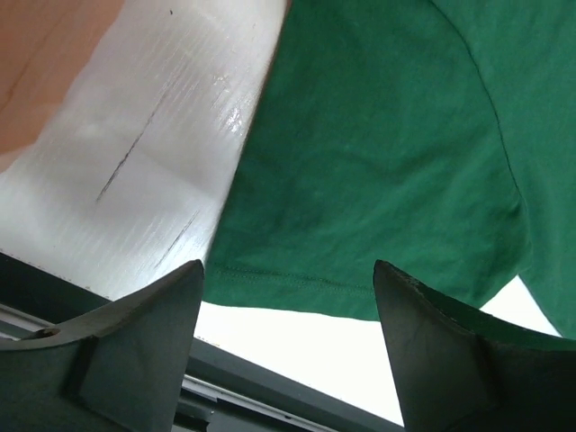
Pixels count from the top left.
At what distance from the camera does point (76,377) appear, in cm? 6.2 cm
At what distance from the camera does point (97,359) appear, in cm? 6.8 cm
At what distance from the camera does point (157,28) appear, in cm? 13.8 cm
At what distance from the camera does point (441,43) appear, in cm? 17.2 cm
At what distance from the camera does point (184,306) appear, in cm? 12.2 cm
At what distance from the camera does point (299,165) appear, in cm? 17.6 cm
